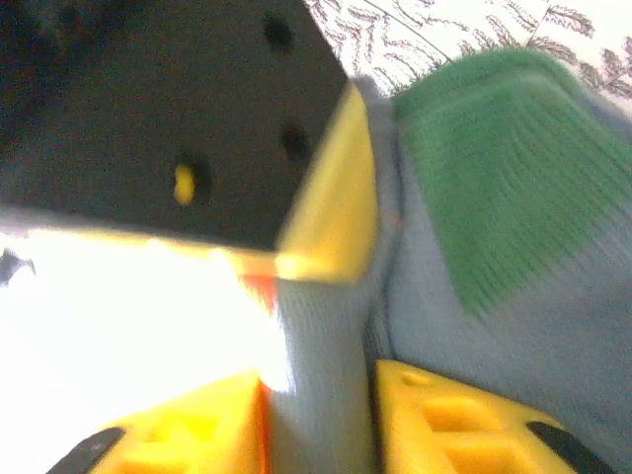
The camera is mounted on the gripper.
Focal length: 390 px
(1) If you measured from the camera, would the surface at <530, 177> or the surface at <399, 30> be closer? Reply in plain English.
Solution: Of the surface at <530, 177> and the surface at <399, 30>, nearest the camera position is the surface at <530, 177>.
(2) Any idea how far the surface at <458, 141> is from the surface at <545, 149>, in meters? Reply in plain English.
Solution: The real-world distance between the surface at <458, 141> and the surface at <545, 149> is approximately 0.017m.
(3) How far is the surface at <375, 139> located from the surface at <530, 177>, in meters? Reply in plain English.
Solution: Taking depth into account, the surface at <375, 139> and the surface at <530, 177> are 0.033m apart.
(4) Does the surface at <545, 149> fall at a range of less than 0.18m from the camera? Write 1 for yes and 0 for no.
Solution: 1
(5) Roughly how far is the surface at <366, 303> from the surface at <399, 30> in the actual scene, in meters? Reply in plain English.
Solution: From the surface at <366, 303> to the surface at <399, 30> it is 0.076m.
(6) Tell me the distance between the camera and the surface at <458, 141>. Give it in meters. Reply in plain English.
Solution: The distance from the camera to the surface at <458, 141> comes out to 0.082m.
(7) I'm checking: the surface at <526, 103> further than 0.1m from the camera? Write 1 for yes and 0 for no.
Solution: 0
